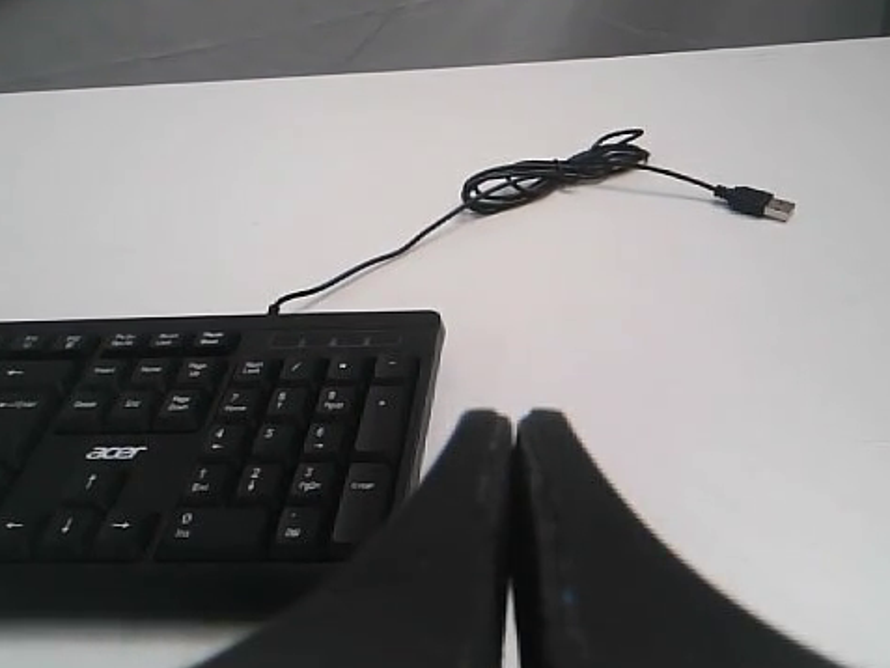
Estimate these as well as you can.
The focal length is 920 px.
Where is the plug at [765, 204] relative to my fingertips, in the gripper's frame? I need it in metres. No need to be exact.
0.14 metres right, 0.06 metres down, 0.36 metres forward
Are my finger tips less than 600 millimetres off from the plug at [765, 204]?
Yes
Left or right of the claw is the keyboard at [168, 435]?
Left
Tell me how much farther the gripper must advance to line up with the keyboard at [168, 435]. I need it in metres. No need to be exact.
Approximately 0.21 metres
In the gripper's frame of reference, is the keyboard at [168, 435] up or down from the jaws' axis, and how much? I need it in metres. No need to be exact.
0.11 metres down
